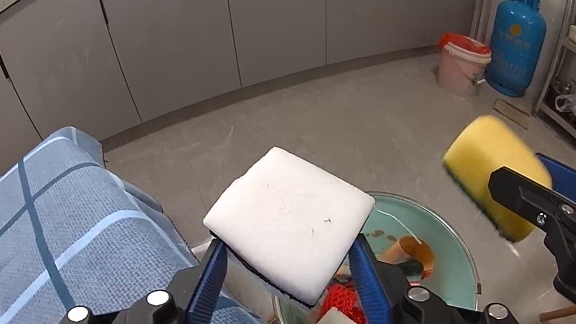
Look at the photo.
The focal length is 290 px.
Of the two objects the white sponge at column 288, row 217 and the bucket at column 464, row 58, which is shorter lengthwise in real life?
white sponge
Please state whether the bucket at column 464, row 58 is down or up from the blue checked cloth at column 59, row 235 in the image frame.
up
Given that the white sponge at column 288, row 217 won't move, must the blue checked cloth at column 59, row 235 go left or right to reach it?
right
